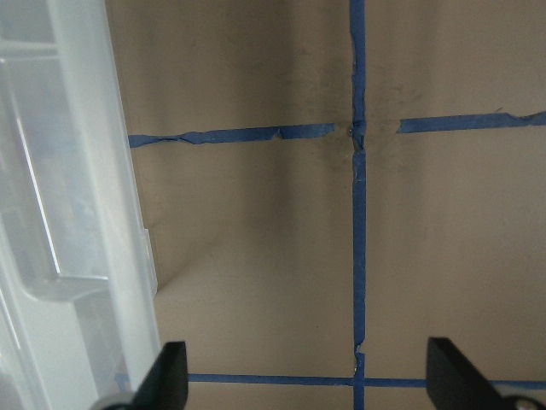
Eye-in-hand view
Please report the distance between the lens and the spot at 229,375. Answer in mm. Around 389 millimetres.
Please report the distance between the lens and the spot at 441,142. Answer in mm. Around 283 millimetres.
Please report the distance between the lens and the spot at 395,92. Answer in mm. Around 275 millimetres.
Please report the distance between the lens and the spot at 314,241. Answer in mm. Around 324 millimetres.
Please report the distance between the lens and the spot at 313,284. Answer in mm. Around 339 millimetres.
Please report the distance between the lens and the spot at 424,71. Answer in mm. Around 268 millimetres.
